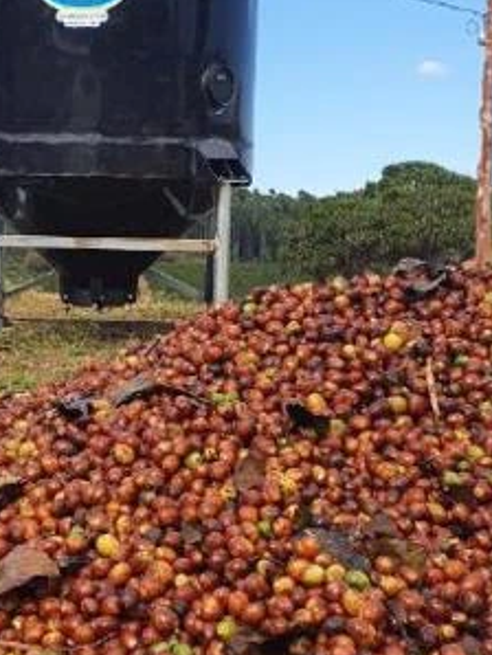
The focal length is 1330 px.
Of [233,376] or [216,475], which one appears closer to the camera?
[216,475]

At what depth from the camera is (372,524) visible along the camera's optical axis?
183 inches

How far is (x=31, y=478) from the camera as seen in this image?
5.26 m

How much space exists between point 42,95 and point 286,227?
3649 cm

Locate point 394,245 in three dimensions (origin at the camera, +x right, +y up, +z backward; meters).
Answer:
(5.08, 2.83, -46.43)

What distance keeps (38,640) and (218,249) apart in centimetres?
1092

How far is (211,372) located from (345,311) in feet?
3.07

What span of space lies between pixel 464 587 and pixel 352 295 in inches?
104

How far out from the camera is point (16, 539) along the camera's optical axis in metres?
4.70

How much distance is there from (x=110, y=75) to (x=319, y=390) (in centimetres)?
886

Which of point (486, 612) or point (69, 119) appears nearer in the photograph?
point (486, 612)

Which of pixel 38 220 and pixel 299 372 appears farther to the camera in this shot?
pixel 38 220

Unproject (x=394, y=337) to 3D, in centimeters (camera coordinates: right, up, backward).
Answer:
(66, -4, -598)

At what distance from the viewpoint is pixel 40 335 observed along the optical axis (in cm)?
1688

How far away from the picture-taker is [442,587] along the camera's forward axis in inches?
171

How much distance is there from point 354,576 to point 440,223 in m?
43.0

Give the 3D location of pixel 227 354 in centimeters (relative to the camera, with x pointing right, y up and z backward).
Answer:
(-9, -13, -615)

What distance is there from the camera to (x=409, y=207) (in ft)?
155

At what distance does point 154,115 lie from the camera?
14006 millimetres

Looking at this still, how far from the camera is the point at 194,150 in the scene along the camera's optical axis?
14225mm

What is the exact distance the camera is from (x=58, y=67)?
13.8m

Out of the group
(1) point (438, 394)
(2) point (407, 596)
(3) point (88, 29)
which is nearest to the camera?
(2) point (407, 596)

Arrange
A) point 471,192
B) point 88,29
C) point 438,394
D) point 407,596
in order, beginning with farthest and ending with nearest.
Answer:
point 471,192 → point 88,29 → point 438,394 → point 407,596
